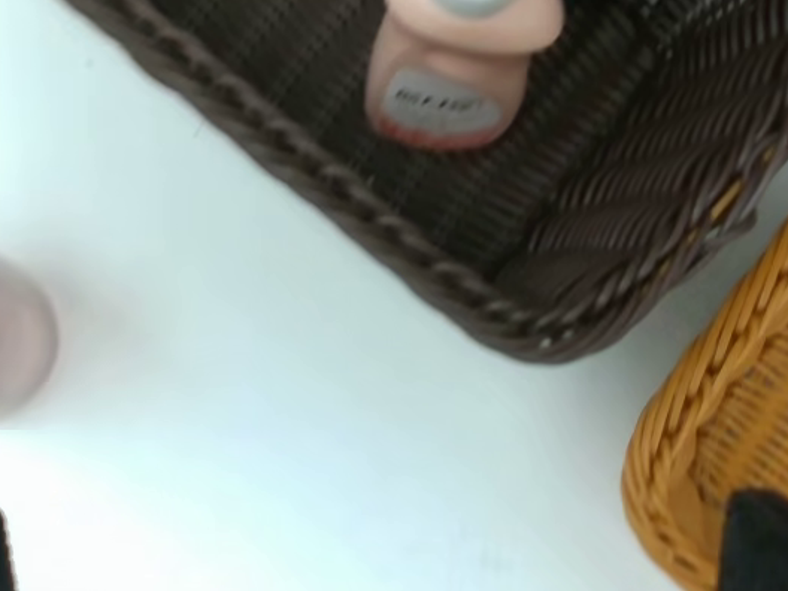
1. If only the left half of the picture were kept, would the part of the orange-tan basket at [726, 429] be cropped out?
Yes
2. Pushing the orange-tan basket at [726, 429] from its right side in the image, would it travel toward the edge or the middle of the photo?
The middle
